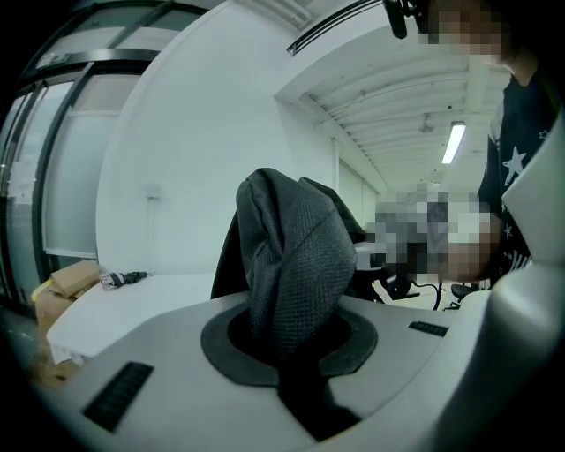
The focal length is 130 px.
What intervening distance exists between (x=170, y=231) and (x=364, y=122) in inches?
102.47

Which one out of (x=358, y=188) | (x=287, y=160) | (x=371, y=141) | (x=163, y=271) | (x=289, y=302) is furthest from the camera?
(x=358, y=188)

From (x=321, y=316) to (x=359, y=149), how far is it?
295.8cm

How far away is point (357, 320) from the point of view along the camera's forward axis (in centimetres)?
6.0

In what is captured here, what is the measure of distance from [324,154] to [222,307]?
1949mm

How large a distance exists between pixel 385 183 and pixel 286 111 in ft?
13.28

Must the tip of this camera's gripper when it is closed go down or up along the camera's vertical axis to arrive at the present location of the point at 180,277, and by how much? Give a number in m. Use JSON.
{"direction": "down", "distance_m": 0.253}

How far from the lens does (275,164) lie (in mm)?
1149

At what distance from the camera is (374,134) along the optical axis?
67.66 inches

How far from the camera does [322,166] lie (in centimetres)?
161.7

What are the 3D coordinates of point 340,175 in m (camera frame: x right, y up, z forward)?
(1.012, 0.901, 2.209)

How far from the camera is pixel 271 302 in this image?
70 mm

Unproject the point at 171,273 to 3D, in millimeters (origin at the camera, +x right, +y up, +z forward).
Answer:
(-721, -309, 679)

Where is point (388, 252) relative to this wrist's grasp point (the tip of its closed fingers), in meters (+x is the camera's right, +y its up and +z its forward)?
(0.128, 0.017, 0.035)

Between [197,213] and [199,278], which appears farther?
[197,213]

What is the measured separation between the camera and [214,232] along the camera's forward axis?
2.851 ft

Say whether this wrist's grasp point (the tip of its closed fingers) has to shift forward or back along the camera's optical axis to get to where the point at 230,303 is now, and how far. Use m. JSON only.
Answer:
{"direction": "back", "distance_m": 0.031}

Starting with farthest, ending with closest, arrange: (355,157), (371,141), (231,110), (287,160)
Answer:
(355,157), (371,141), (287,160), (231,110)

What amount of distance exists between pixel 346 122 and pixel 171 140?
2165mm

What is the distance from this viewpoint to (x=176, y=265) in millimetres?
702

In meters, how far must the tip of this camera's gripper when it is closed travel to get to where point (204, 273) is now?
0.95

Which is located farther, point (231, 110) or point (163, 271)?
point (231, 110)

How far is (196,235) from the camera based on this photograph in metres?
0.79

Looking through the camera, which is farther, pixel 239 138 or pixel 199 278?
pixel 239 138

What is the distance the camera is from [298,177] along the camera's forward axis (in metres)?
1.35

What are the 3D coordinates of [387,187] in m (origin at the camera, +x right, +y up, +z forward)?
(3.682, 1.349, 3.976)

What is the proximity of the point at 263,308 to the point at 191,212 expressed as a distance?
0.92m
